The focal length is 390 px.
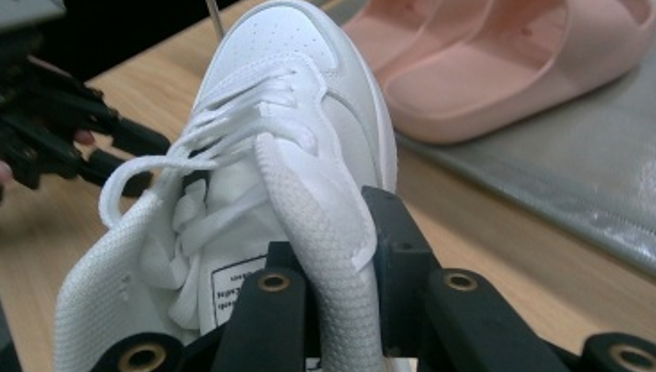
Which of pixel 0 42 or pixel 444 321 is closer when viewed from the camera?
pixel 444 321

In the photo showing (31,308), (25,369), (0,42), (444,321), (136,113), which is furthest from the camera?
(136,113)

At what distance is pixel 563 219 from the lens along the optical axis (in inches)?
9.78

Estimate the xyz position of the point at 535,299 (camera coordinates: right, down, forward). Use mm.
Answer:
(117, 64, 222)

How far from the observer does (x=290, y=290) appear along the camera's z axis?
0.07 meters

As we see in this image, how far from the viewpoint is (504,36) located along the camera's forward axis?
34.7 cm

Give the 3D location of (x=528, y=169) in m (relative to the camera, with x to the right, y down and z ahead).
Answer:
(0.142, -0.012, 0.282)

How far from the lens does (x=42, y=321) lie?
0.25 meters

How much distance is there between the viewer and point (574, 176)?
0.27 m

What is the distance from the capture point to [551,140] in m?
0.30

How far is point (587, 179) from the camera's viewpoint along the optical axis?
0.27 metres

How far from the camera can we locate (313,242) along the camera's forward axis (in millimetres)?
77

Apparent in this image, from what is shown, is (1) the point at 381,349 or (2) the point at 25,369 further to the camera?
(2) the point at 25,369

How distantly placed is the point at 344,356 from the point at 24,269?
1.044 ft

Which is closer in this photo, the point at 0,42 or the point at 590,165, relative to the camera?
the point at 0,42

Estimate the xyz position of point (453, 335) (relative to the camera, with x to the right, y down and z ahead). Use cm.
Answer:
(2.0, 2.3, 6.1)

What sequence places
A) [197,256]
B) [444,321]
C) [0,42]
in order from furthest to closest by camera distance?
1. [0,42]
2. [197,256]
3. [444,321]

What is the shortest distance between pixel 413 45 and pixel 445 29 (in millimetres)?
38

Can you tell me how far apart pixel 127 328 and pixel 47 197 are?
32.0cm

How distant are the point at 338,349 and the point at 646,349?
4.8 cm

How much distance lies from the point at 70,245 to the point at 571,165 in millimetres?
378

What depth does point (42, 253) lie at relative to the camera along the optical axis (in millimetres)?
292

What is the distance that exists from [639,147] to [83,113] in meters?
0.39
